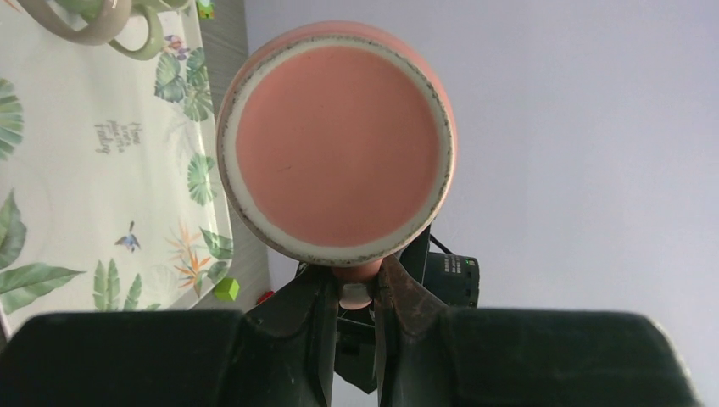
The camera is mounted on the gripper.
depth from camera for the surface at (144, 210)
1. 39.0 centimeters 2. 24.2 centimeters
1. 39.0 centimeters
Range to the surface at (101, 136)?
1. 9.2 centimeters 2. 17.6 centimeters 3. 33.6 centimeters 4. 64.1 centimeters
3. 33.6 centimeters
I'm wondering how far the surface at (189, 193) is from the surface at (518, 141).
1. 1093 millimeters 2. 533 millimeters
2. 533 millimeters
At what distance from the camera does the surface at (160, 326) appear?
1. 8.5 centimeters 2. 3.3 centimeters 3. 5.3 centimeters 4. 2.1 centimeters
2. 3.3 centimeters
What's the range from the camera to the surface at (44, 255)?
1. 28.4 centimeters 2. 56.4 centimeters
1. 28.4 centimeters
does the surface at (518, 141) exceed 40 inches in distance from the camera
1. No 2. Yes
1. No
